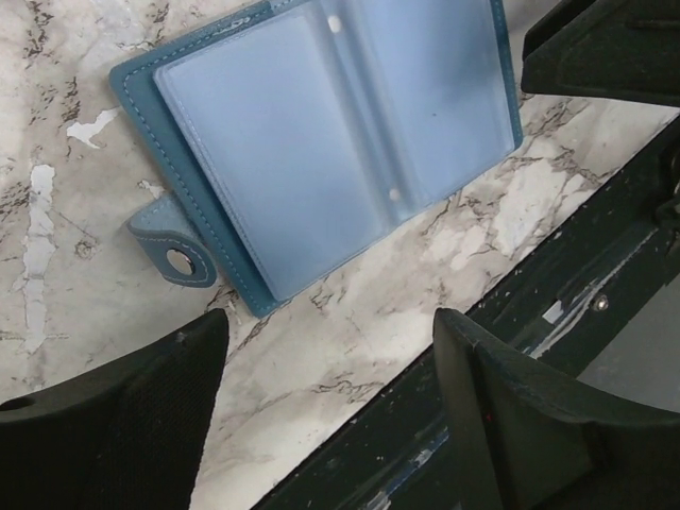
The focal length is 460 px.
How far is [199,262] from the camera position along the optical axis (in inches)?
6.55

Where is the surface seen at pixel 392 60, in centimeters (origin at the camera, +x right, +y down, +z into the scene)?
(2.1, -7.6, 17.9)

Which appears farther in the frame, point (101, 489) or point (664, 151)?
point (664, 151)

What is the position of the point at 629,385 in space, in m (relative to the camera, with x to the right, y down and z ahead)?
(0.242, 0.109, 0.374)

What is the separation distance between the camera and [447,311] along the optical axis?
0.139 m

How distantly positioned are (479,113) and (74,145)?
0.527ft

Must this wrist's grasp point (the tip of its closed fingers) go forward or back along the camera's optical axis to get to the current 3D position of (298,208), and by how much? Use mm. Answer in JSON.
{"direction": "forward", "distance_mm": 29}

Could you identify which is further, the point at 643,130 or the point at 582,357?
the point at 582,357

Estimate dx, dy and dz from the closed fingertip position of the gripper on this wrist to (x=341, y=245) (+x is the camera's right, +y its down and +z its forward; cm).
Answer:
(0.4, -2.4, 4.5)

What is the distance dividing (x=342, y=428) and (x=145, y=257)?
13.7 cm

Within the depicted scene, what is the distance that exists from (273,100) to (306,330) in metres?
0.100

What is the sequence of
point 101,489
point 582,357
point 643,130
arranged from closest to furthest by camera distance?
point 101,489 → point 643,130 → point 582,357

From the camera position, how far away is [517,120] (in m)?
0.221

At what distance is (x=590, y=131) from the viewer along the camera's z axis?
10.13 inches

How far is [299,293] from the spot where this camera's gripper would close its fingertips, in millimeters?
45

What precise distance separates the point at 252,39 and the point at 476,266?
16.0 centimetres

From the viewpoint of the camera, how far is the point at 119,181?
0.506 feet

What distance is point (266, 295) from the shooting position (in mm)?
185

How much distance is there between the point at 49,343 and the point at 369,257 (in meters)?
0.128

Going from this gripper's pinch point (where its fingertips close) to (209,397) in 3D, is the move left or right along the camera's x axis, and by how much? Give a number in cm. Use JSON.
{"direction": "left", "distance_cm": 3.3}

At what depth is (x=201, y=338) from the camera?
11.9 centimetres

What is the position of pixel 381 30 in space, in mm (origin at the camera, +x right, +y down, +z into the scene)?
(16, -84, 173)

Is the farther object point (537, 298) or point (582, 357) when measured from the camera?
point (582, 357)

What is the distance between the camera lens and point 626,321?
1.107 ft

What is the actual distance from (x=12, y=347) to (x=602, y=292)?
32.9cm

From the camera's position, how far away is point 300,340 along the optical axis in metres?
0.208

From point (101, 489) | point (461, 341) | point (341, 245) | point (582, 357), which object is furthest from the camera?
point (582, 357)
